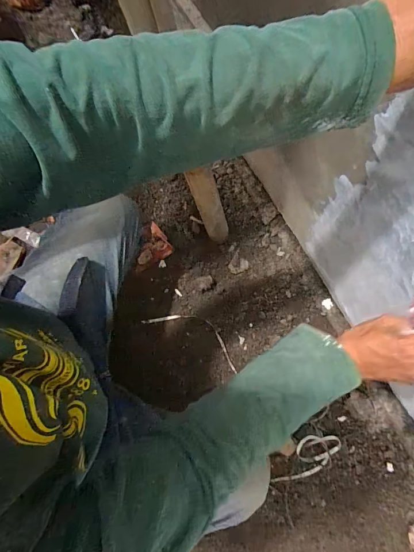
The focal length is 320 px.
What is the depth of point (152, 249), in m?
0.885
